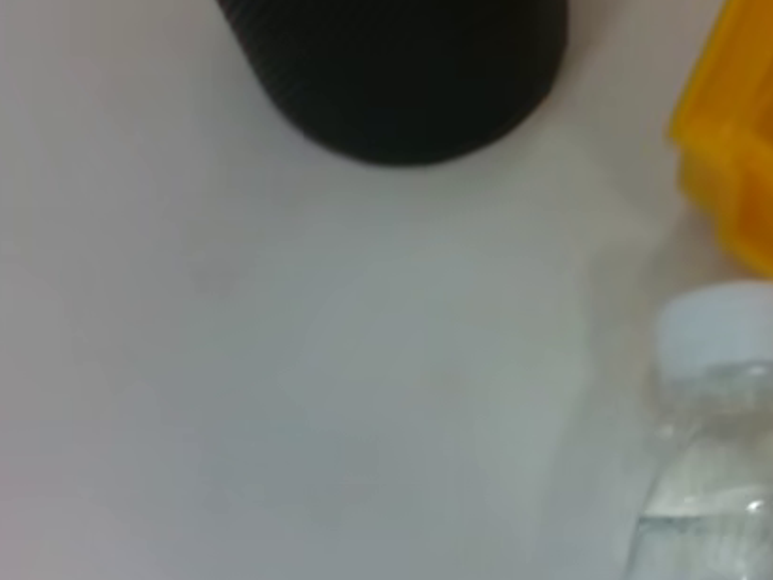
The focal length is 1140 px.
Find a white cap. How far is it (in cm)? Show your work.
Position in the image: (743, 322)
Edges: (729, 282), (738, 365)
Apparent span = √((738 - 729)² + (365 - 282)²) = 83 px
Actual span ≈ 1.7 cm
Distance from the camera = focal length × actual span / apparent span = 1140 × 1.7 / 83 = 23.3 cm
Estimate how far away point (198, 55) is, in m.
0.28
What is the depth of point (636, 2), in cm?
28.8
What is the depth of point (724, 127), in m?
0.21
